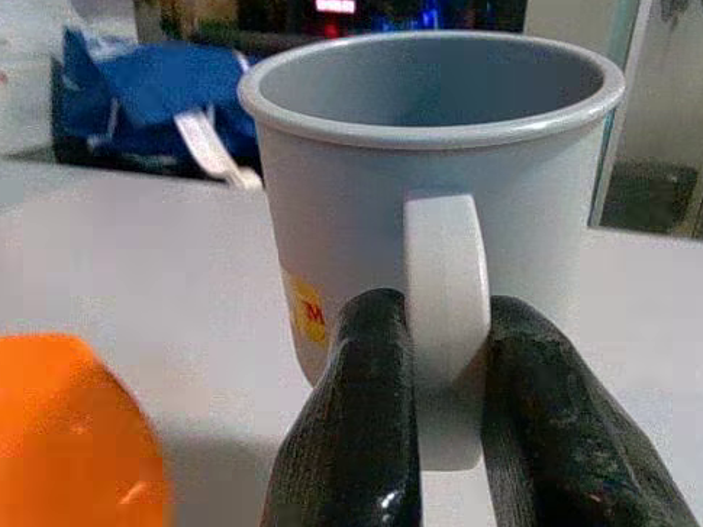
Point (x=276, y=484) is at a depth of 64 mm.
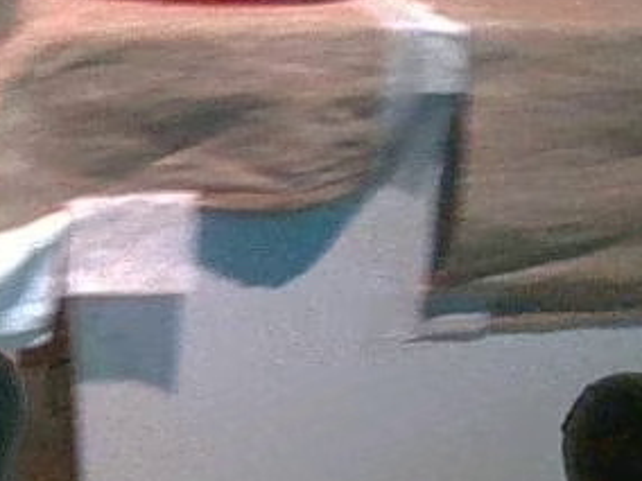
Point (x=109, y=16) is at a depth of 433 mm.
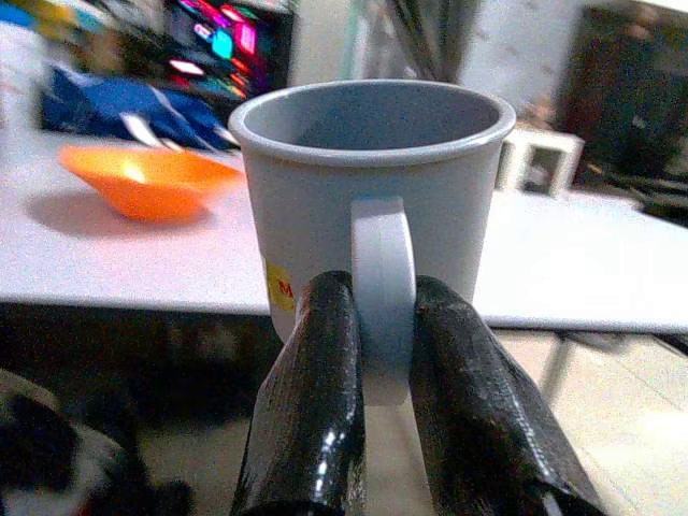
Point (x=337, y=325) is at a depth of 73 mm.
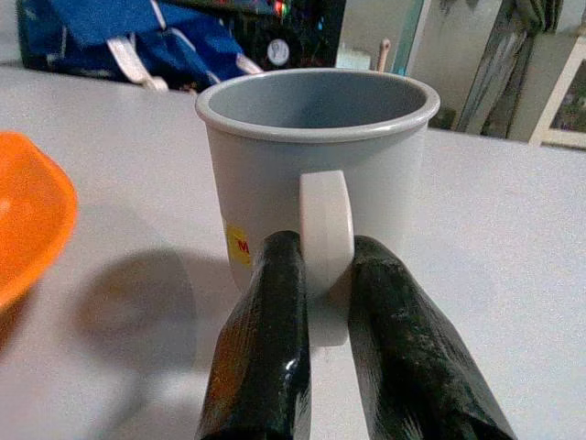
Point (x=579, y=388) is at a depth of 152 mm.
